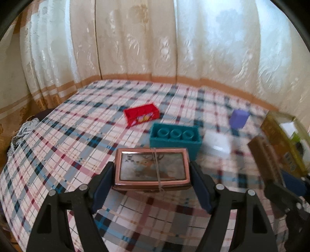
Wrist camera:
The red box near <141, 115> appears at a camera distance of 21.0cm.
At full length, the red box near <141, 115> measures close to 6.4cm.
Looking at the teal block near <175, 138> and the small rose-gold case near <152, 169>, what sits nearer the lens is the small rose-gold case.
